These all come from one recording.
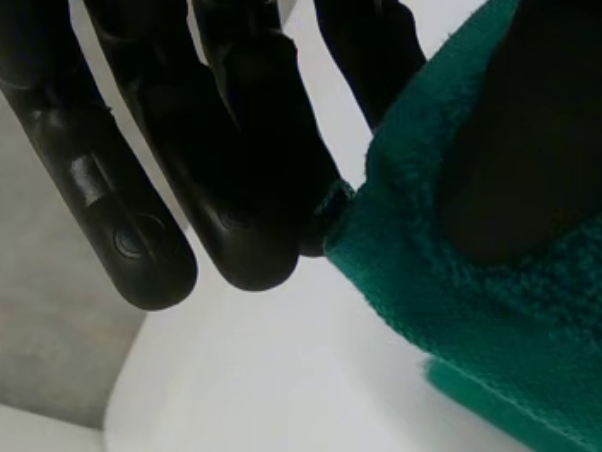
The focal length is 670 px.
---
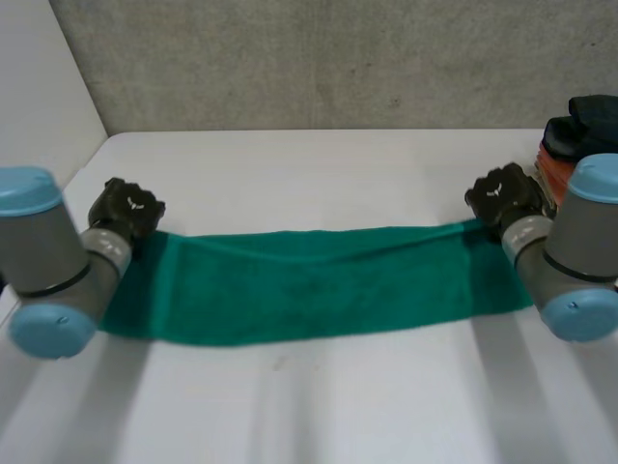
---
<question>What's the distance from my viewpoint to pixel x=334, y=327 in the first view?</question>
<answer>That's 33.2 centimeters.</answer>
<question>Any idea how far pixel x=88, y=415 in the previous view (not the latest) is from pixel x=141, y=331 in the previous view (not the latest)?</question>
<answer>About 9.9 centimeters, straight-line.</answer>
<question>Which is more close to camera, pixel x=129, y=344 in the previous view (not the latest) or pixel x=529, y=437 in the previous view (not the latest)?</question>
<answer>It's pixel x=529, y=437 in the previous view (not the latest).</answer>
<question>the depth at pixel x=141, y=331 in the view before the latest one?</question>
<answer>Looks like 64.8 centimeters.</answer>
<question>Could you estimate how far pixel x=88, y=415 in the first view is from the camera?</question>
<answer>The depth is 64.9 centimeters.</answer>
